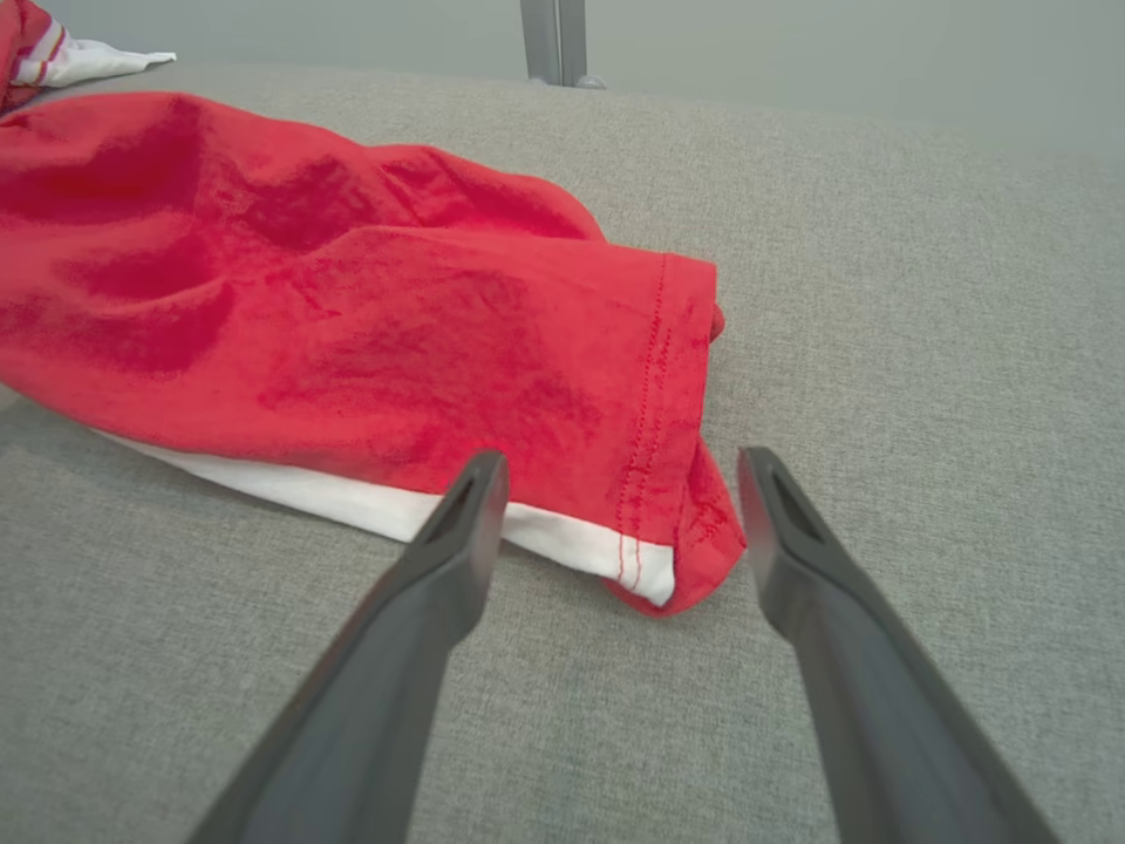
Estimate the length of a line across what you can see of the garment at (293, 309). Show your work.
Actual size ≈ 12.6 cm
Edges: (232, 488), (352, 141)
Size in pixels = √((352 - 232)² + (488 - 141)²) = 367 px
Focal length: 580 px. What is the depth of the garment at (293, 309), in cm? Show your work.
Distance from the camera = focal length × actual size / size in pixels = 580 × 12.6 / 367 = 19.9 cm
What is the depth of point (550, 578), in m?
0.184
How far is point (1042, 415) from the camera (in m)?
0.221
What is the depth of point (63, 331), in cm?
17.3
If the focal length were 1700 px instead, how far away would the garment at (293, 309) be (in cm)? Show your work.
Distance from the camera = focal length × actual size / size in pixels = 1700 × 12.6 / 367 = 58.4 cm
